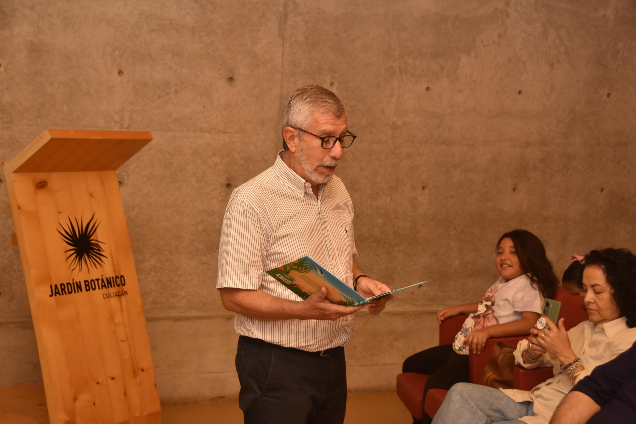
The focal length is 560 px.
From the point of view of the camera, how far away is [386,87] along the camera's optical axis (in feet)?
12.8

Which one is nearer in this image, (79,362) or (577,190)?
(79,362)

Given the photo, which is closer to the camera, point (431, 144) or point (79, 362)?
point (79, 362)

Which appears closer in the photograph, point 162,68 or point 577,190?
point 162,68

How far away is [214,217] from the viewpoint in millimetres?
3754

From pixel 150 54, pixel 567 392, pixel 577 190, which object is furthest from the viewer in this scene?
pixel 577 190

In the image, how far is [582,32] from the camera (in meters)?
4.11

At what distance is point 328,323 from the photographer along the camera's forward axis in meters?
1.89

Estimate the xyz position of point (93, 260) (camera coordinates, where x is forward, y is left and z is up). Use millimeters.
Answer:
(2514, 1013, -220)

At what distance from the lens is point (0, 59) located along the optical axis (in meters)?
3.32

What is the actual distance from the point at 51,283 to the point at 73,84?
5.26ft

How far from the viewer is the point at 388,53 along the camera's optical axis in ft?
12.7

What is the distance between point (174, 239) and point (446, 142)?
2.04 metres

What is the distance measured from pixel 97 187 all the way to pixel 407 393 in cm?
193

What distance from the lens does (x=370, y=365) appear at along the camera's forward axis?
408cm

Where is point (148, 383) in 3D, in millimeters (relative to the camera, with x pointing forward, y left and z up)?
(2619, 797, -809)

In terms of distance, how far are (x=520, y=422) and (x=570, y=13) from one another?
3.08m

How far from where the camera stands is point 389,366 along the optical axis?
4.12m

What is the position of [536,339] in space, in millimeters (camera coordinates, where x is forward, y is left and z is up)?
(2453, -966, -564)

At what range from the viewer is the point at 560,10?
407 cm

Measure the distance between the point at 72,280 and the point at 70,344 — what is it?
27 cm

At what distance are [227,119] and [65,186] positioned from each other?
4.70 feet

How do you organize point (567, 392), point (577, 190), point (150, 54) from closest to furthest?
1. point (567, 392)
2. point (150, 54)
3. point (577, 190)
